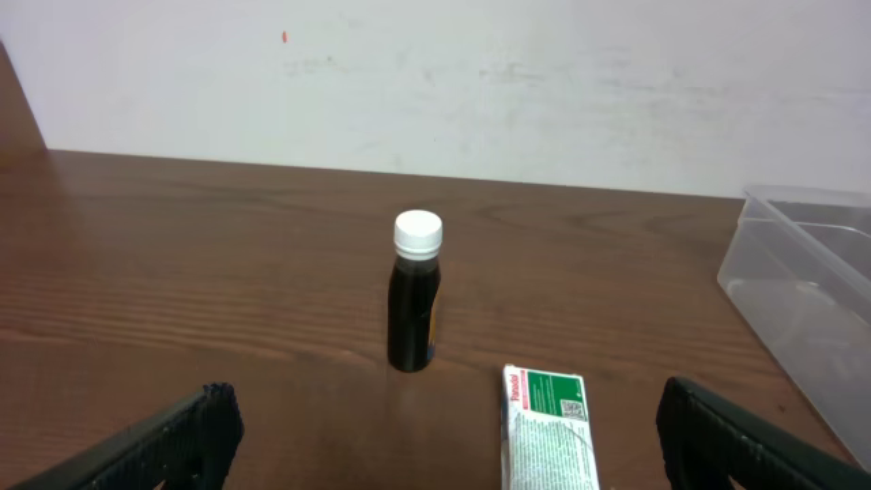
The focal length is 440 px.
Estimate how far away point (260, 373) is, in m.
0.310
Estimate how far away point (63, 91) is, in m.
0.585
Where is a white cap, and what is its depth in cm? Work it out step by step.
Position in the image: (415, 230)
Endpoints: (418, 210), (418, 260)
Apparent size = 260 - 210 = 50 px
Real size: about 3.2 cm
Distance from the camera = focal length * real size / apparent size = 440 * 3.2 / 50 = 28.2 cm
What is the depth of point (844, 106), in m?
0.551
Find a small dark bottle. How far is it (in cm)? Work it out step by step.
Position in the image: (415, 278)
Endpoints: (390, 289), (437, 293)
Apparent size = sqrt((437 - 390)^2 + (293 - 289)^2) = 47 px
Real size: about 3.1 cm
Distance from the camera = focal length * real size / apparent size = 440 * 3.1 / 47 = 29.0 cm
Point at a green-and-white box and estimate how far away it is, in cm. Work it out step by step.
Position in the image: (549, 460)
Endpoints: (502, 427), (589, 427)
Apparent size = 589 - 502 = 87 px
Real size: about 5.0 cm
Distance from the camera = focal length * real size / apparent size = 440 * 5.0 / 87 = 25.3 cm
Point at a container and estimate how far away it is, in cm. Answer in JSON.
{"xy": [794, 278], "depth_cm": 33.9}
